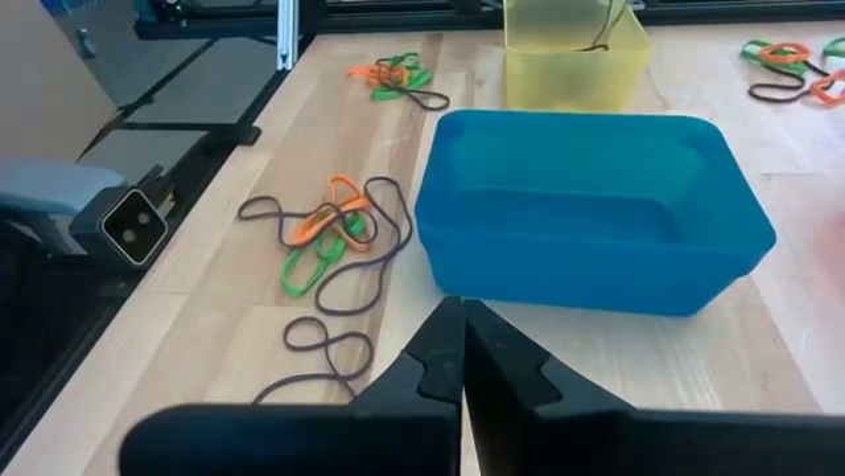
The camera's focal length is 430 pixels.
depth reading for the blue basket @ (596,205)	32.9 cm
the blue basket @ (596,205) side relative to gripper (left/right)	right
